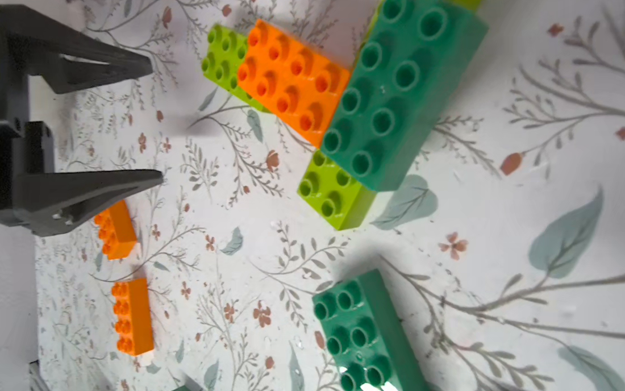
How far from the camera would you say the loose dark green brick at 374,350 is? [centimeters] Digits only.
17.4

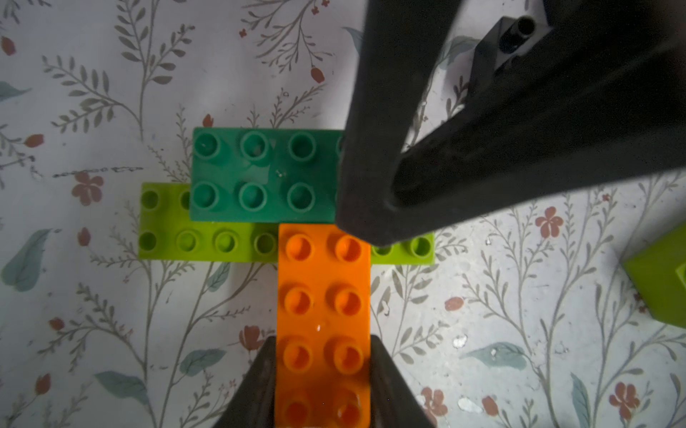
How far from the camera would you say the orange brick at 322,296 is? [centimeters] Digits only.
7.8

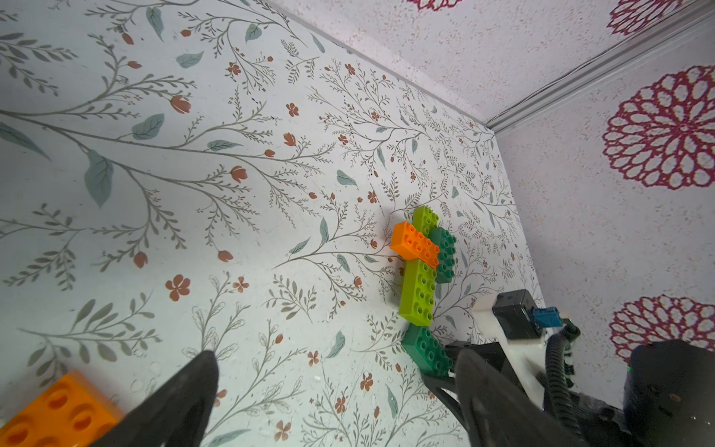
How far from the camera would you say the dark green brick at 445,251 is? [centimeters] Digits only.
33.2

